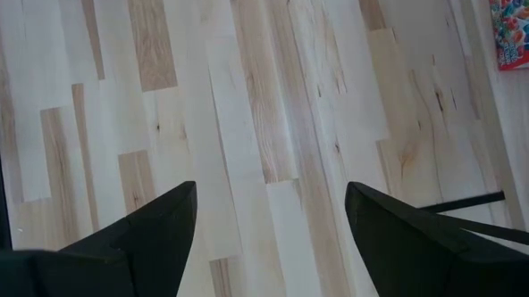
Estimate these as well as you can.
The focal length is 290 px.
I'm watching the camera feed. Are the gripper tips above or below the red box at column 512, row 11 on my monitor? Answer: below
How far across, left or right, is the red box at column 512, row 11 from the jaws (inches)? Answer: right 7.9 in
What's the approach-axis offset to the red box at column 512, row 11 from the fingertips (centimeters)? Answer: 15.5 cm
